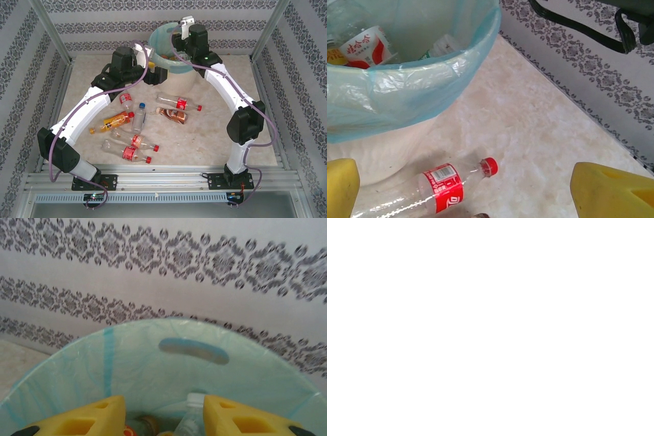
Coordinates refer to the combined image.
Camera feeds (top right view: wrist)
Verify: TCP axis passes within 4 centimetres of the pale turquoise bag liner at (359, 98). True or false? false
Need to know: does aligning with the red-capped bottle at (439, 188) require a leftward move of the jaws? True or false? true
If we only count the gripper's forward direction, how far is the red-capped bottle at (439, 188) from the fingertips (centimeters)? Roughly is fine. 18
Compute the distance along the gripper's forward axis from the finger tips to the pale turquoise bag liner at (359, 98). [centimeters] Roughly is fine. 7
